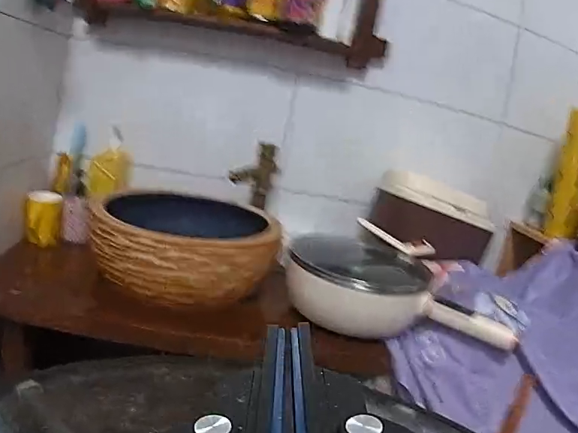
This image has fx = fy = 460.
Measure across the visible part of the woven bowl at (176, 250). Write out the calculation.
Real span ≈ 33.5 cm
Edges: (91, 239), (273, 262)
Span in the image = √((273 − 91)² + (262 − 239)²) = 183 px
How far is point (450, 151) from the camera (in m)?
1.196
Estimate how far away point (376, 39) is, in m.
1.062
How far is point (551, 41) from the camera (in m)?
1.151
